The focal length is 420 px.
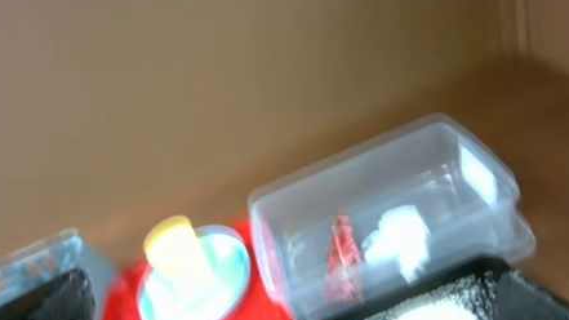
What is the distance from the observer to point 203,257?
2.065ft

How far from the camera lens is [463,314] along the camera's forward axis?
48.0cm

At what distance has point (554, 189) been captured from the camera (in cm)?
56.1

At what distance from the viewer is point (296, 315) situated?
511 mm

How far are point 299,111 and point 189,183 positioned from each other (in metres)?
0.280

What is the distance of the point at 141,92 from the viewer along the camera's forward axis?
0.771 metres

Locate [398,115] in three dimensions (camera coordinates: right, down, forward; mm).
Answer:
(227, -89, 829)

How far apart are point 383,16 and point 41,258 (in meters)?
0.743

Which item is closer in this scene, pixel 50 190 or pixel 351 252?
pixel 351 252

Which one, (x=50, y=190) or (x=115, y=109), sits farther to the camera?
(x=50, y=190)

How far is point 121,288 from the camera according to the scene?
724 mm

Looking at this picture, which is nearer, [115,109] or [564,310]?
[564,310]

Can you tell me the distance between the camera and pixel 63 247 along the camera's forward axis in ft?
2.364

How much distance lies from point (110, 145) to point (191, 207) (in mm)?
198

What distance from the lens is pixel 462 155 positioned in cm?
57.9

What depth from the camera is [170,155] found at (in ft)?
2.793

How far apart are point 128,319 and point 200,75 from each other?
1.403 ft

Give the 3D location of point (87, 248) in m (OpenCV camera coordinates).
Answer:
(-0.330, 0.147, 0.713)

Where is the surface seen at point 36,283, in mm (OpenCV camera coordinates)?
(-431, 214, 744)

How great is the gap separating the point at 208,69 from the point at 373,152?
1.158 feet

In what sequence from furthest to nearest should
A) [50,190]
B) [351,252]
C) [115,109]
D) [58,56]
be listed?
[50,190] > [115,109] > [58,56] > [351,252]

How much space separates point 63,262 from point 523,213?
72.2cm

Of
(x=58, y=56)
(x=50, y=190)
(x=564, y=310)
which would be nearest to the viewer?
(x=564, y=310)
